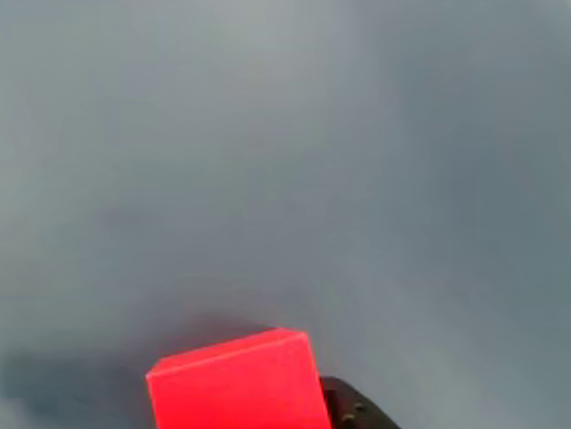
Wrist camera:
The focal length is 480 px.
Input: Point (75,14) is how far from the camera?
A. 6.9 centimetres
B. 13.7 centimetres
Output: B. 13.7 centimetres
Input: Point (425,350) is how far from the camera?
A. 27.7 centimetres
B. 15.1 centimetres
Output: B. 15.1 centimetres
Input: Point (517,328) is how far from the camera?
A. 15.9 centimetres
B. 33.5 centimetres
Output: A. 15.9 centimetres
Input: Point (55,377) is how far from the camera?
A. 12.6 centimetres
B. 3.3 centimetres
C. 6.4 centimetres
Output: A. 12.6 centimetres
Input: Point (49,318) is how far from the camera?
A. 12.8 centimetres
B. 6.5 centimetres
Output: A. 12.8 centimetres
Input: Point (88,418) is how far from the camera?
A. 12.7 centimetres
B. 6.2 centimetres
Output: A. 12.7 centimetres
